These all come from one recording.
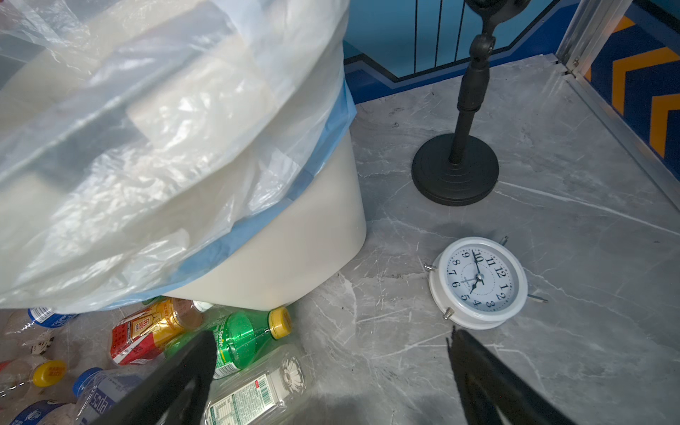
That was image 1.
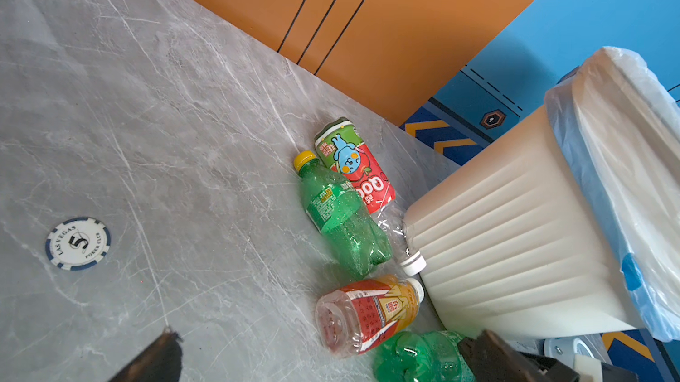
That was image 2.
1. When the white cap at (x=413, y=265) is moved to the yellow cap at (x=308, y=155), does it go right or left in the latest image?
left
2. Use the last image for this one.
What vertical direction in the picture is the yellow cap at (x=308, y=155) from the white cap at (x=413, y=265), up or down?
up
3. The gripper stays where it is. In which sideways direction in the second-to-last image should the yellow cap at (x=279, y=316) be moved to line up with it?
right
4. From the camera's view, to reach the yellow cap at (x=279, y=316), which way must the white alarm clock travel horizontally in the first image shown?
left
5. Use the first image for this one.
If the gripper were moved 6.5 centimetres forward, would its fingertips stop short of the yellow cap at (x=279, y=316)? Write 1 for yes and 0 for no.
1
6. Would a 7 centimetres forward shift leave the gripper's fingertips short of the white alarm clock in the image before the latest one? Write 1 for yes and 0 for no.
1
